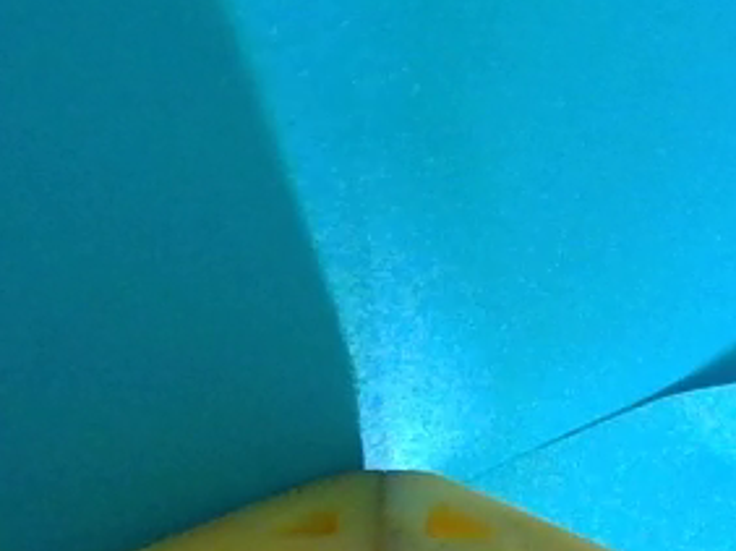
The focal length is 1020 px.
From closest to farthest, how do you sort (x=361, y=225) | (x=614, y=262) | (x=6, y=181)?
(x=6, y=181) → (x=361, y=225) → (x=614, y=262)

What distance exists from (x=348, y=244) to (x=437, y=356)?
1.8 centimetres

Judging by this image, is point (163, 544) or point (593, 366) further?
point (593, 366)

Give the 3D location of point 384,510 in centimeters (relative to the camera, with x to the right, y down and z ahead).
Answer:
(0.1, 1.8, 8.4)

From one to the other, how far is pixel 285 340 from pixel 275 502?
1.4 centimetres

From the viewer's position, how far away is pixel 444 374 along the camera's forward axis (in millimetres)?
96

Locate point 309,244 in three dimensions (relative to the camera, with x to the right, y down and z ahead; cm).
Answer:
(-0.5, -0.3, 7.9)

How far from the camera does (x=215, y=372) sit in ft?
0.256

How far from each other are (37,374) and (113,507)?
0.014 m

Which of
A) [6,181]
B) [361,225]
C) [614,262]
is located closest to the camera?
[6,181]

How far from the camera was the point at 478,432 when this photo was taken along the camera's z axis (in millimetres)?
103

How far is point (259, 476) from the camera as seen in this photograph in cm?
8.6

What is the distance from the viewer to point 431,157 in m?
0.084

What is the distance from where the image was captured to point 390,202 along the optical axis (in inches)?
3.27

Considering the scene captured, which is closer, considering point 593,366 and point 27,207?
point 27,207

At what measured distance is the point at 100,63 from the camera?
0.062 meters

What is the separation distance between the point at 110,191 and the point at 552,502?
0.070m

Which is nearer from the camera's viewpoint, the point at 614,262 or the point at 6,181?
the point at 6,181

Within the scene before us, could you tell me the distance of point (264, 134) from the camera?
7.2 centimetres

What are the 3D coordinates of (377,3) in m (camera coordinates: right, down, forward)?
(0.001, -0.020, 0.074)

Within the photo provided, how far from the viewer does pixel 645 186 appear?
105 mm
